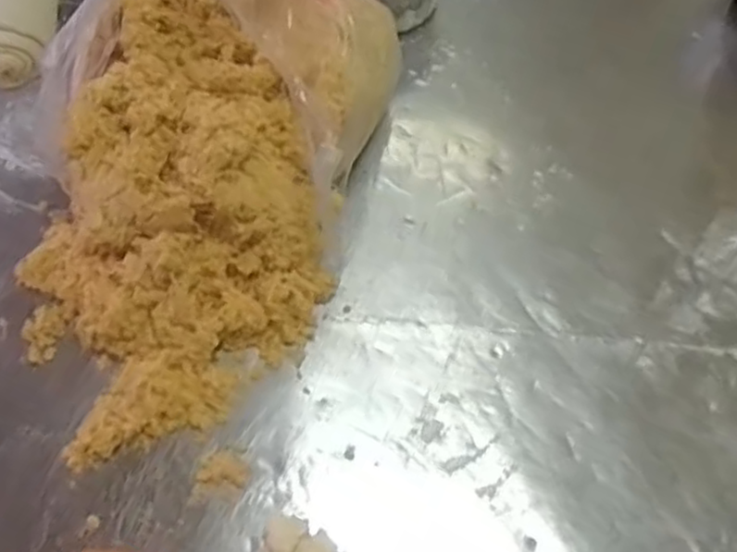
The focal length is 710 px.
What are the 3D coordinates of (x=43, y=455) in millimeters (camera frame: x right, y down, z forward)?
(-218, 117, 473)

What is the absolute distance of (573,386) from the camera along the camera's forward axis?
1.753 feet

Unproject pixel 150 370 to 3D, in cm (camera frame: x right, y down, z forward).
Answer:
(-15.0, 6.2, 48.3)

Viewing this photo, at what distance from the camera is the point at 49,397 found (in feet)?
1.62

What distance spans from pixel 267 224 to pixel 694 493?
1.075 ft

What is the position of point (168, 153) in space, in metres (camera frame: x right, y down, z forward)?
(-0.145, -0.089, 0.494)

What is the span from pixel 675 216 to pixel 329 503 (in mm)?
362

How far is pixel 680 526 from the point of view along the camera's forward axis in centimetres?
49.0

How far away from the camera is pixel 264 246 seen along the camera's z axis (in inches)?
20.09

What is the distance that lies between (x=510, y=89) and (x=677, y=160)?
155 millimetres

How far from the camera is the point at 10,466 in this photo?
0.47m

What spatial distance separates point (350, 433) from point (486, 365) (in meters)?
0.11

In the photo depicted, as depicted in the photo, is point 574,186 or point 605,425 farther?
point 574,186

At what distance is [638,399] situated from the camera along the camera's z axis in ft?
1.75

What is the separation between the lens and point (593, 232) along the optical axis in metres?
0.60

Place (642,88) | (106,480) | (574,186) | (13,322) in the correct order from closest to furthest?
1. (106,480)
2. (13,322)
3. (574,186)
4. (642,88)

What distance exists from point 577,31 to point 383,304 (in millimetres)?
375

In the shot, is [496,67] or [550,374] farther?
[496,67]

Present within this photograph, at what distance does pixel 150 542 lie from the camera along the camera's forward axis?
0.45 metres

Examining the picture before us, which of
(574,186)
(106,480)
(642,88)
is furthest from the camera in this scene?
(642,88)

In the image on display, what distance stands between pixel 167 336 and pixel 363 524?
0.586 feet

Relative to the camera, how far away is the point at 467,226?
595mm
